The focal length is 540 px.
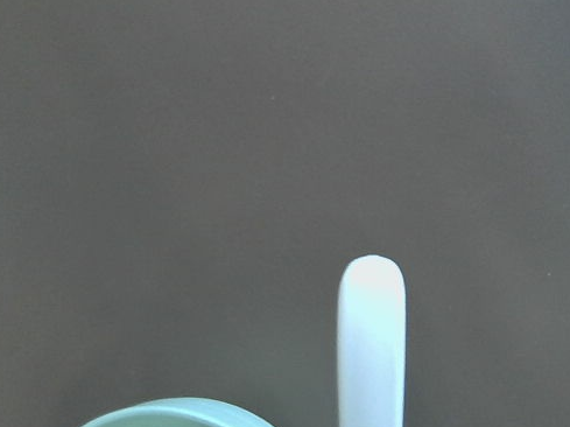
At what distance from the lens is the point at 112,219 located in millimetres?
271

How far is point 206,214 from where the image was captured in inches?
10.14

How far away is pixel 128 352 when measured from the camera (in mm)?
272

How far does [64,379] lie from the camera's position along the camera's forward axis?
283 mm

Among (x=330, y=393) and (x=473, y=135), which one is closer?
(x=473, y=135)

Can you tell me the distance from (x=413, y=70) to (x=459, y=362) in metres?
0.127

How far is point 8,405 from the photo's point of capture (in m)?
0.293

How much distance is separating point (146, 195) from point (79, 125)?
50 millimetres

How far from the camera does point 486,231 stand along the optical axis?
0.733 feet

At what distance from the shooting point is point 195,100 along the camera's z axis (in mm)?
257

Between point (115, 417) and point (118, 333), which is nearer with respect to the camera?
point (115, 417)

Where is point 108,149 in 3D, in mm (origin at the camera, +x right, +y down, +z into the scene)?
(-86, -31, 270)

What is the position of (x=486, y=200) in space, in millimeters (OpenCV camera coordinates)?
(85, -6, 223)

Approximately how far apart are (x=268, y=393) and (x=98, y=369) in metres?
0.089

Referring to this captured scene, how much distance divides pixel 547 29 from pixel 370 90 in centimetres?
7.6

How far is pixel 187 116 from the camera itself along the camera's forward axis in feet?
0.847

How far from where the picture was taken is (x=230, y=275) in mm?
256

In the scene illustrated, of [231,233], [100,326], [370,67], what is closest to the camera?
[370,67]

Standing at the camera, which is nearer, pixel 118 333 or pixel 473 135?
pixel 473 135

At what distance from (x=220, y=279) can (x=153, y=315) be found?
40mm

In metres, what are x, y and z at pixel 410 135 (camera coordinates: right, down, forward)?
(0.055, -0.034, 0.230)

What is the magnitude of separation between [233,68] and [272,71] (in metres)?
0.019

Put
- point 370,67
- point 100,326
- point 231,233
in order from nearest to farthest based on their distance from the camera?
point 370,67 → point 231,233 → point 100,326
